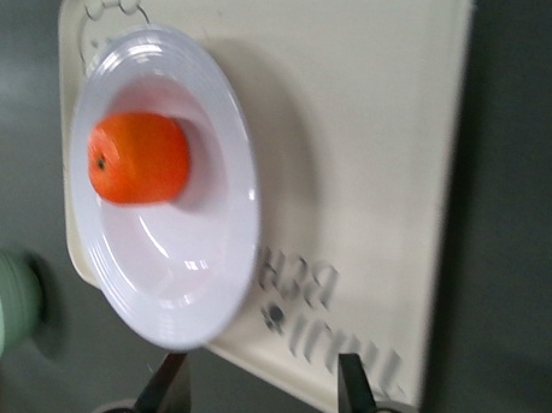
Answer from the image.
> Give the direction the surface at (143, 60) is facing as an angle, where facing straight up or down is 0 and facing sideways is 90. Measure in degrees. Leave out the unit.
17
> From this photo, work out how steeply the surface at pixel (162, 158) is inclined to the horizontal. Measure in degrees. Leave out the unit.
88
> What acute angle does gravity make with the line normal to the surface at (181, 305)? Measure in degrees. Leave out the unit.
33
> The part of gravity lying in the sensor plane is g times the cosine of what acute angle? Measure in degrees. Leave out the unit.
48
